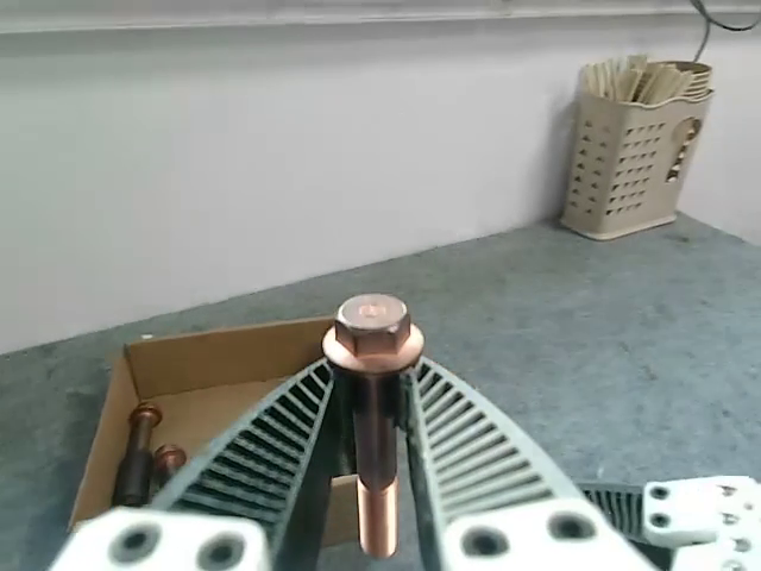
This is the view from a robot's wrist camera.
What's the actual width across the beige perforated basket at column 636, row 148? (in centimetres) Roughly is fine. About 14 cm, judging by the image.
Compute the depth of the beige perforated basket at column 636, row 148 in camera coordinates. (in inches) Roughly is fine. 23 in.
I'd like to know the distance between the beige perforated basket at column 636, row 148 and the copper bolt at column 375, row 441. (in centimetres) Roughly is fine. Straight line: 57 cm.
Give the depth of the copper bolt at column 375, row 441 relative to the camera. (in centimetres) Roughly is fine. Around 12 cm.
